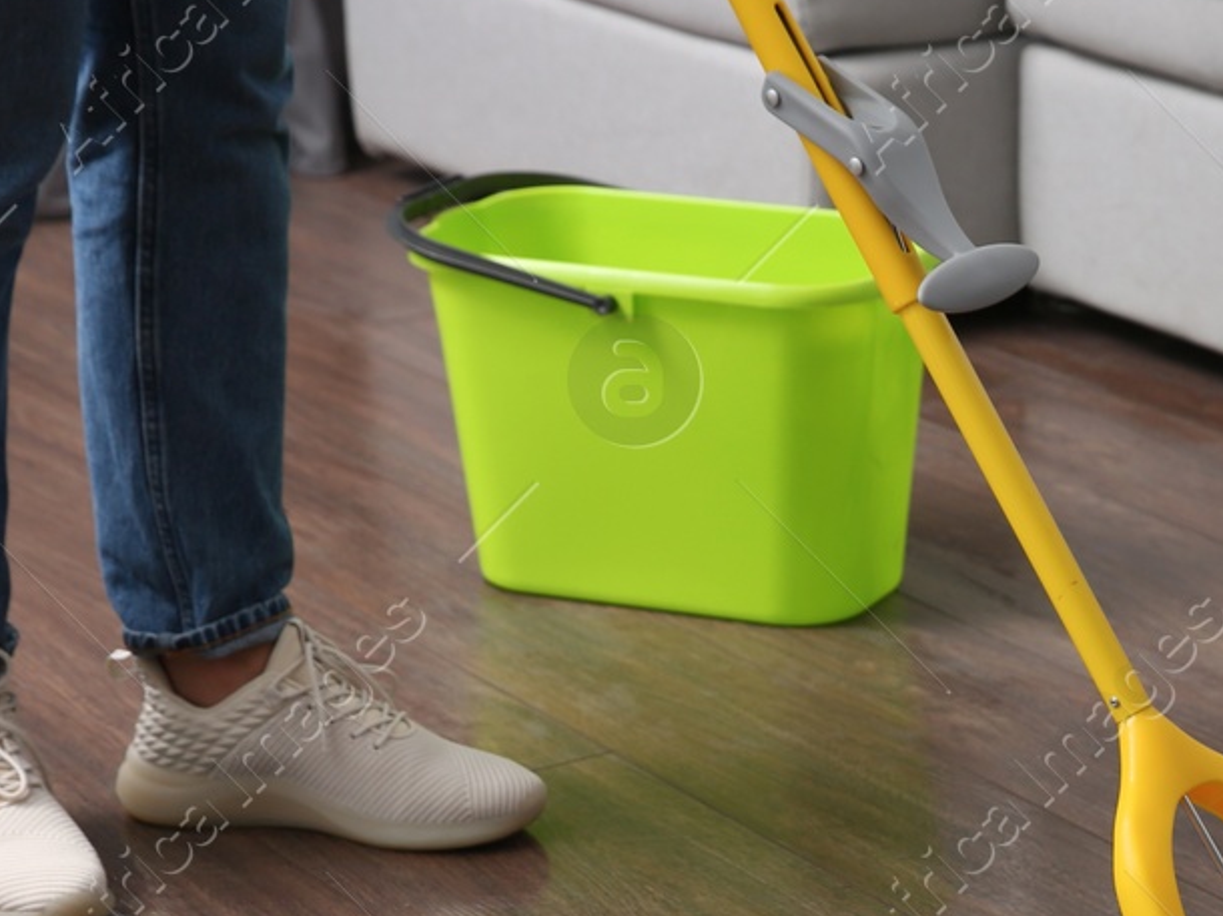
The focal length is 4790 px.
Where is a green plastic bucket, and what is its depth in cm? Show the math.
Pixel: (668, 393)
Opposite edges: (393, 215), (901, 548)
Apparent size = √((901 − 393)² + (548 − 215)²) = 607 px
Actual size ≈ 41.8 cm
Distance = focal length × actual size / apparent size = 4790 × 41.8 / 607 = 329.9 cm
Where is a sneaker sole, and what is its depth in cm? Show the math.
Pixel: (291, 810)
Opposite edges: (115, 788), (518, 834)
Apparent size = √((518 − 115)² + (834 − 788)²) = 406 px
Actual size ≈ 25.0 cm
Distance = focal length × actual size / apparent size = 4790 × 25.0 / 406 = 295.0 cm
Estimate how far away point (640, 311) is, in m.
3.239
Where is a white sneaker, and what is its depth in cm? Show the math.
Pixel: (315, 756)
Opposite edges: (137, 728), (544, 794)
Apparent size = √((544 − 137)² + (794 − 728)²) = 412 px
Actual size ≈ 25.2 cm
Distance = focal length × actual size / apparent size = 4790 × 25.2 / 412 = 293.0 cm
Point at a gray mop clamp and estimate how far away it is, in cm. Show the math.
Pixel: (903, 189)
Opposite edges: (784, 77), (1005, 297)
Apparent size = √((1005 − 784)² + (297 − 77)²) = 312 px
Actual size ≈ 16.9 cm
Distance = focal length × actual size / apparent size = 4790 × 16.9 / 312 = 259.5 cm
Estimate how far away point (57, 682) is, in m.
3.194
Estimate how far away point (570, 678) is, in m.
3.230
